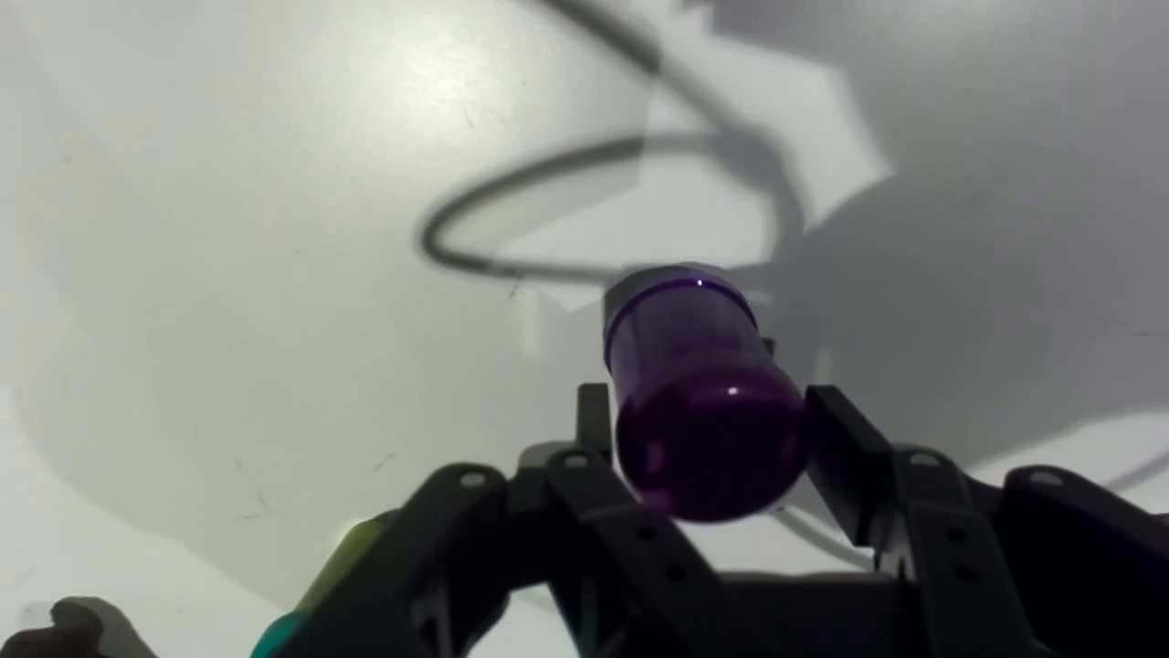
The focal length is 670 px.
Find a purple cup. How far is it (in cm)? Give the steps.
Pixel: (712, 453)
Edge pixels: (618, 402), (792, 382)
Size in pixels = √((792 - 618)² + (402 - 382)²) = 175 px
True size ≈ 3.9 cm
Distance = focal length × true size / size in pixels = 670 × 3.9 / 175 = 14.9 cm
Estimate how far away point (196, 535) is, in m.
0.254
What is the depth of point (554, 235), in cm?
19.9
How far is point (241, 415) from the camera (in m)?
0.231
